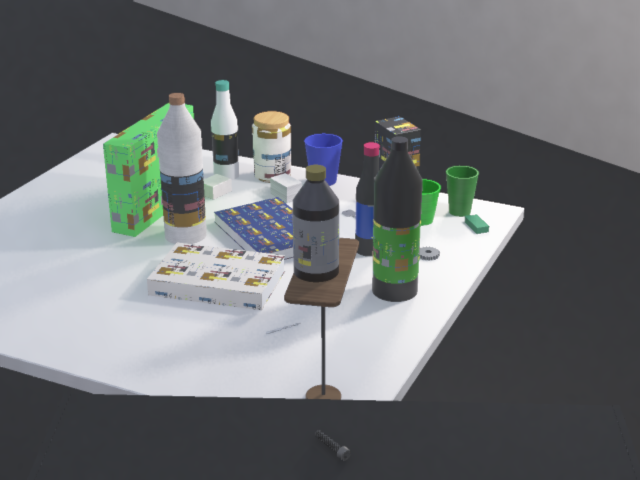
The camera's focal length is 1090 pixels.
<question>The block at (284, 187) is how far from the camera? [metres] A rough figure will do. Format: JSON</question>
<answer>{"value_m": 2.4}</answer>
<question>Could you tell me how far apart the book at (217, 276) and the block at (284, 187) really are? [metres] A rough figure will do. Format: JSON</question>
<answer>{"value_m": 0.4}</answer>
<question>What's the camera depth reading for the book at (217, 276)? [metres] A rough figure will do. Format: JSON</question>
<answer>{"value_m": 2.1}</answer>
